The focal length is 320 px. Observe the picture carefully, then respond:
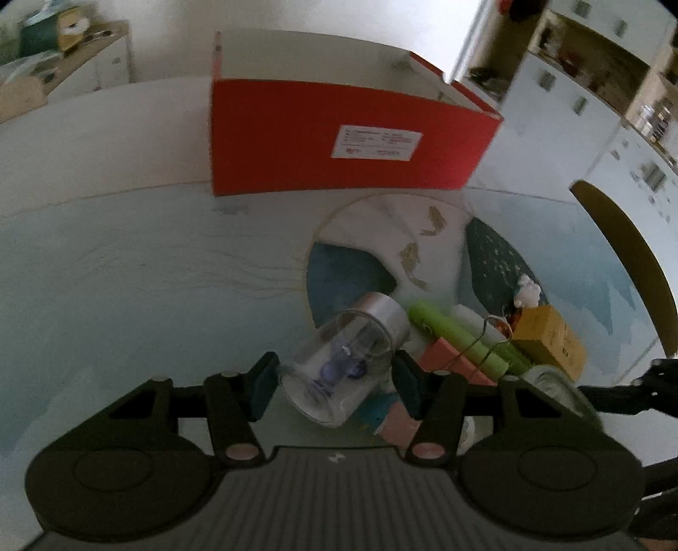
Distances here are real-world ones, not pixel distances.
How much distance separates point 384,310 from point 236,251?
12.5 cm

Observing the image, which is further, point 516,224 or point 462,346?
point 516,224

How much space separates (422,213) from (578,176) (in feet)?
6.648

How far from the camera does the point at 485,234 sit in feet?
0.987

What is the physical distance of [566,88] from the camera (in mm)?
1396

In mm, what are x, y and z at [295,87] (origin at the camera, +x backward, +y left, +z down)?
(-183, 27, -129)

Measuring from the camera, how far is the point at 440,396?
0.083 metres

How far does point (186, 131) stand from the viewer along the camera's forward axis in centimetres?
30.2

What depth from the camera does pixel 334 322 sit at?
14.4cm

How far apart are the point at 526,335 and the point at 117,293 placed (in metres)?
0.284

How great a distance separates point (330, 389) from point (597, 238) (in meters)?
0.528

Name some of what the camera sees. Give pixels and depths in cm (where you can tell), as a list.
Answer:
- clear jar (343,364)
- counter (126,275): 18.9 cm
- printed round mat (381,237): 26.1 cm

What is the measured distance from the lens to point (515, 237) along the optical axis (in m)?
0.314

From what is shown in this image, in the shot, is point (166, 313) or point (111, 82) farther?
point (111, 82)

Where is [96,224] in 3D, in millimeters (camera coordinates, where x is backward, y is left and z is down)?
(-207, 200, -48)

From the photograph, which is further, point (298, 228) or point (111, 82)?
point (111, 82)

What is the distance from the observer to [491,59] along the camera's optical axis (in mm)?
2126

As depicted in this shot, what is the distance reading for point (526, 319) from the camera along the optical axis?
0.648 feet
